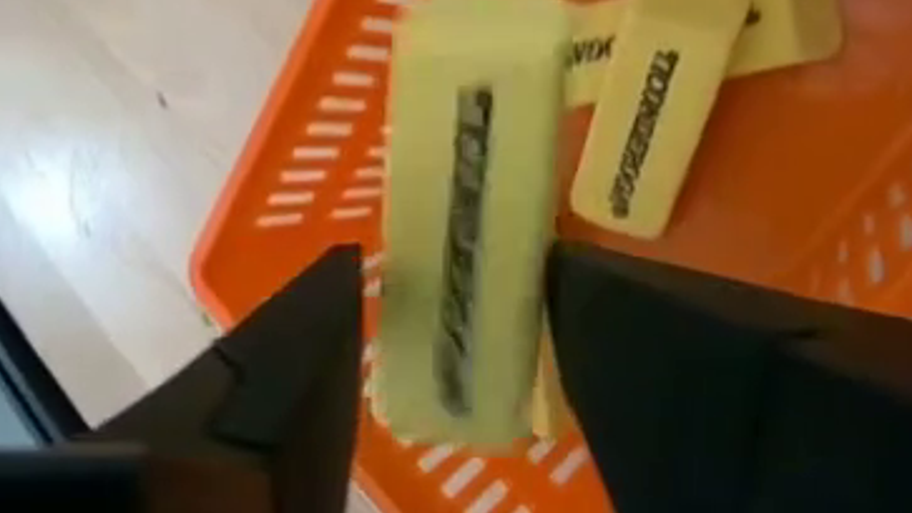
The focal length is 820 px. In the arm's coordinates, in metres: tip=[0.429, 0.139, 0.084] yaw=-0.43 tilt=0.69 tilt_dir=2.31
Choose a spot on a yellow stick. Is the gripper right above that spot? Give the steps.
Yellow stick: pixel (466, 247)
Spot straight below the gripper: (467, 281)
Error right in the picture ~ 0.003 m
Error up in the picture ~ 0.006 m
Picture right, in the arm's axes = (cos(yaw), sin(yaw)) = (cos(-0.43), sin(-0.43)) = (0.909, -0.417)
Picture up, in the arm's axes = (-sin(yaw), cos(yaw)) = (0.417, 0.909)
Move = error right * picture right + error up * picture up = 0.003 * (0.909, -0.417) + 0.006 * (0.417, 0.909) = (0.005, 0.004) m
New position = tip + move = (0.429, 0.139) + (0.005, 0.004) = (0.434, 0.143) m
Distance to move = sqrt(0.005**2 + 0.004**2) = 0.006 m
Lined up (within 0.02 m)? 0.006 < 0.02, so yes
